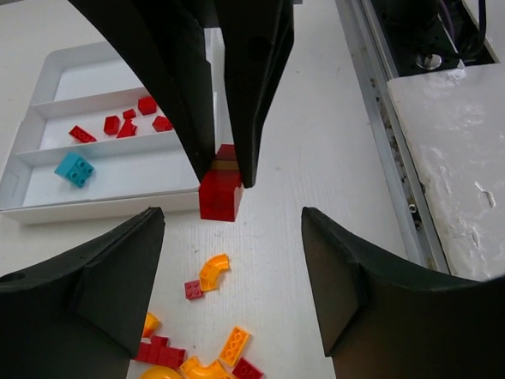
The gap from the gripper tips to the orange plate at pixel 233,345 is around 21.1 centimeters.
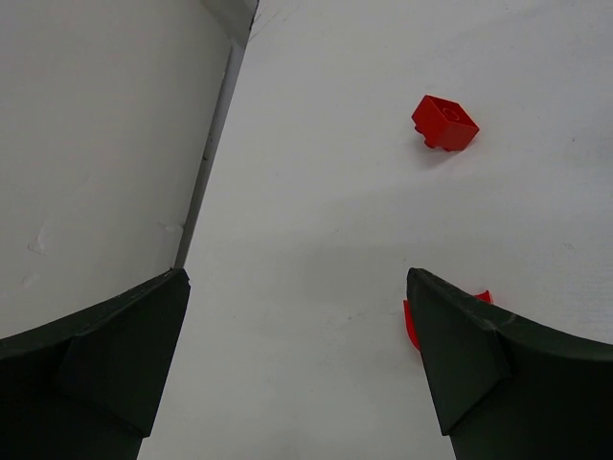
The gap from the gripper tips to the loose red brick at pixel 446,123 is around 15.5 centimeters.
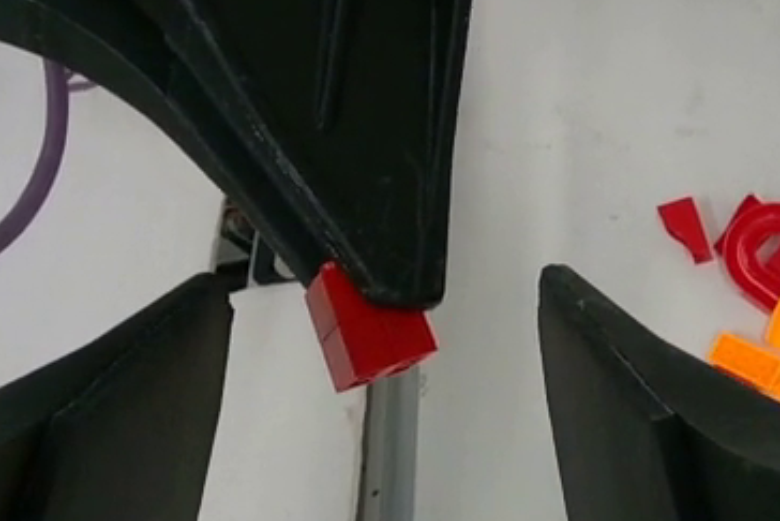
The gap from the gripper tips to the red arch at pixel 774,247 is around 31.8 centimeters.
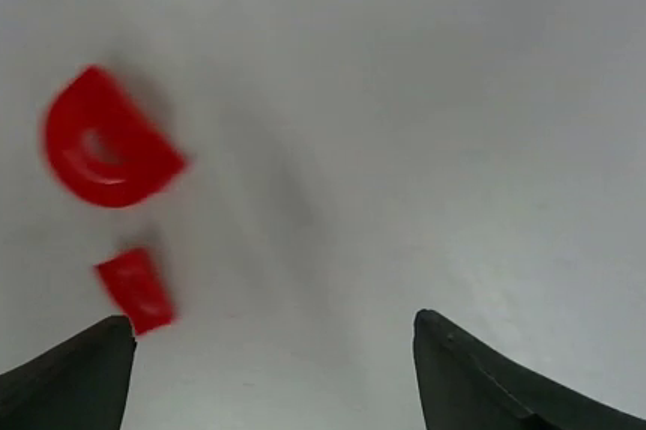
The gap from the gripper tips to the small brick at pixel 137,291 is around 9.2 centimeters.
